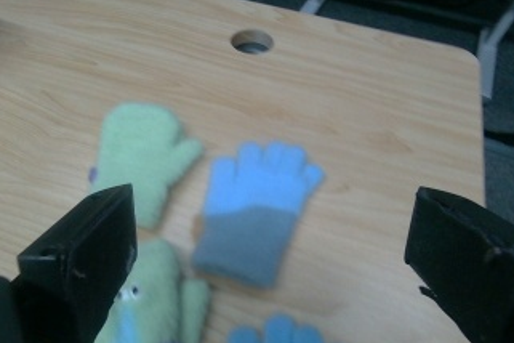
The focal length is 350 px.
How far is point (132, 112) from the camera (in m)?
0.29
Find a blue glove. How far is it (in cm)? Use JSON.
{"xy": [255, 210], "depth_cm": 25.5}
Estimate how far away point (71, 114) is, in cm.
32.4
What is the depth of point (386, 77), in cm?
36.9
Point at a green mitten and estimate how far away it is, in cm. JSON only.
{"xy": [141, 157], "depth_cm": 27.0}
